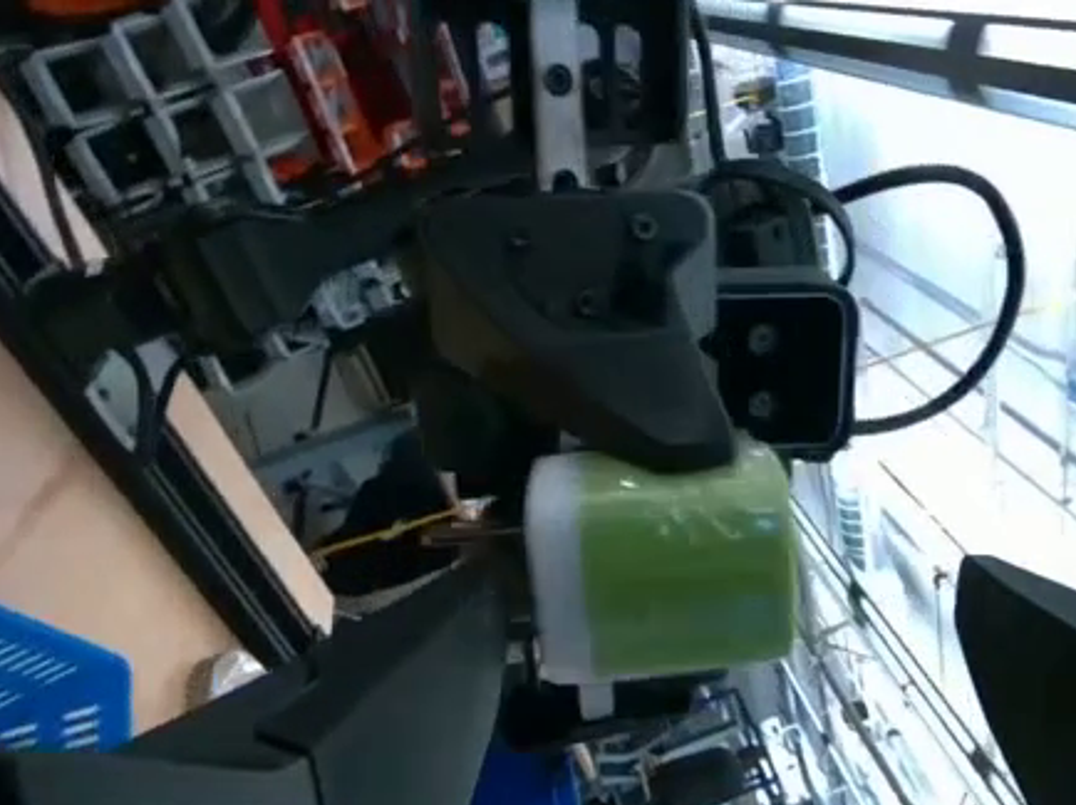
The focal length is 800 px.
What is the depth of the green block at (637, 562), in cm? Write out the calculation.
Real size ≈ 3.3 cm
Endpoints: (529, 573), (796, 548)
Size in pixels = √((796 - 529)² + (573 - 548)²) = 268 px
Depth = focal length × real size / size in pixels = 800 × 3.3 / 268 = 9.9 cm
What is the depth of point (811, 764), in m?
4.47
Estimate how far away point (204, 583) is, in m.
0.58
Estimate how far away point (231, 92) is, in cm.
192.5
